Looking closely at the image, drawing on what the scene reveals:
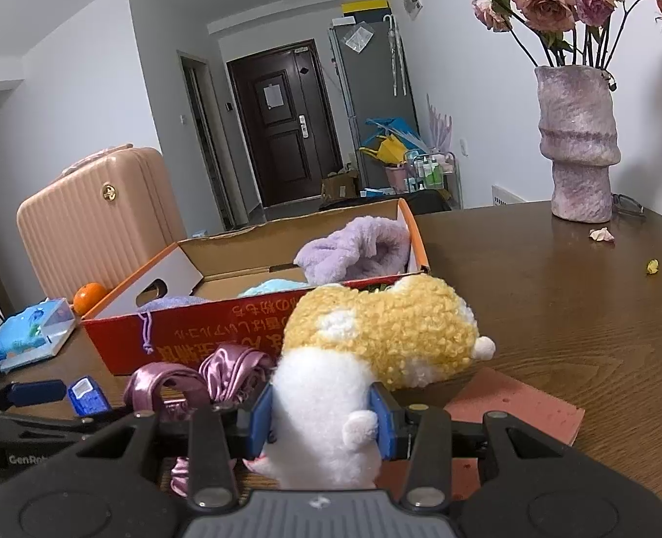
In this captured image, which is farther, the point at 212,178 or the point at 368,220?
the point at 212,178

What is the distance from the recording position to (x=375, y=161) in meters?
2.891

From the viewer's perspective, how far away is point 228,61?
407.5 cm

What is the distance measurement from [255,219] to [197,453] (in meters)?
4.318

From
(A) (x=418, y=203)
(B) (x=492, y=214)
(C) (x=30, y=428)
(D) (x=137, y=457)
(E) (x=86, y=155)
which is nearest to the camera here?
(D) (x=137, y=457)

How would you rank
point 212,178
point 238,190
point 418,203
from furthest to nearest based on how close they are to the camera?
1. point 238,190
2. point 212,178
3. point 418,203

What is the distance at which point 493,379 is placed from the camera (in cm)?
18.3

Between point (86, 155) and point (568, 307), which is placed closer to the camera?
point (568, 307)

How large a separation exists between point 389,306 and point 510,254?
312 mm

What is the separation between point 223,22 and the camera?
3637 millimetres

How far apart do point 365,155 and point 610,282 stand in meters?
2.743

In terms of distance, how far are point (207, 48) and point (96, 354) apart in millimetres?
4464

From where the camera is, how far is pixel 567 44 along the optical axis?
13.72 inches

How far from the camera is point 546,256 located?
1.251ft

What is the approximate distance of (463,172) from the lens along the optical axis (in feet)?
5.980

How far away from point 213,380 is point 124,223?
0.403 m

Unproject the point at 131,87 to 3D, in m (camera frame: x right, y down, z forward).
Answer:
(-1.525, -1.461, 2.260)

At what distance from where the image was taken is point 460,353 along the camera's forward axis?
147mm

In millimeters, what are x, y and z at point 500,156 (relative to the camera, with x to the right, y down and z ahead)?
(658, -454, 1266)

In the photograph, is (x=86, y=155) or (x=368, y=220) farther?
(x=86, y=155)

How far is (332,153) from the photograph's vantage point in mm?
4630

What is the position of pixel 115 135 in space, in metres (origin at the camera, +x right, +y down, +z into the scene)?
(-1.706, -1.118, 2.408)

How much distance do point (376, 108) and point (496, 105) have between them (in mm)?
1747
